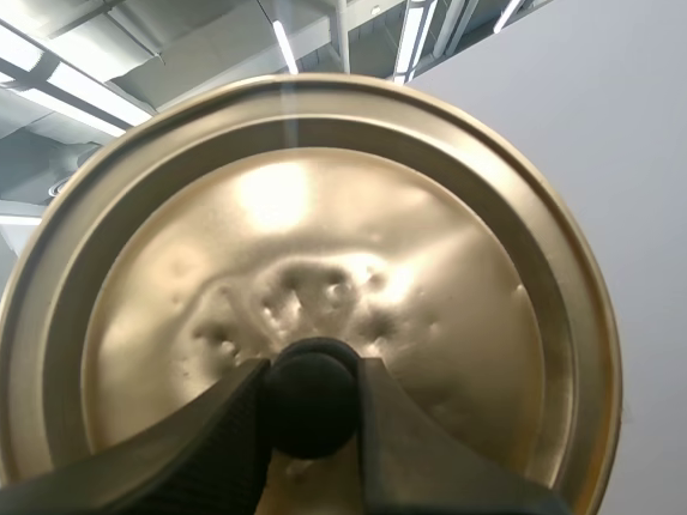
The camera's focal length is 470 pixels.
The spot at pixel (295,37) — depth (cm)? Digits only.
326.9
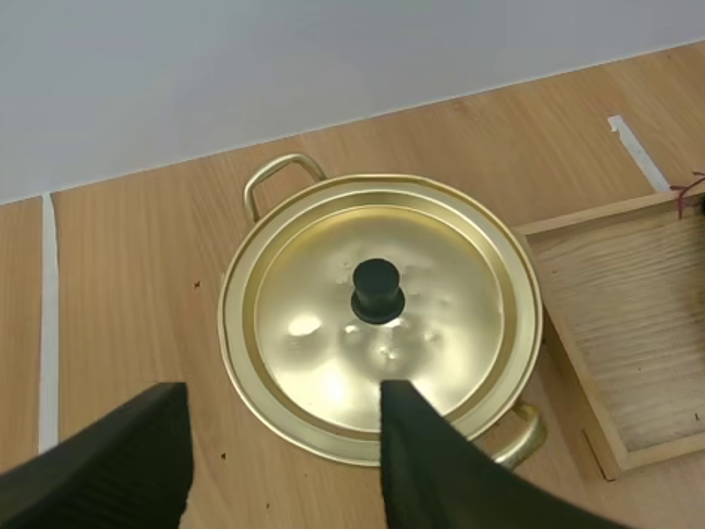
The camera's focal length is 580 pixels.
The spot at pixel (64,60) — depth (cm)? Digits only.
36.0
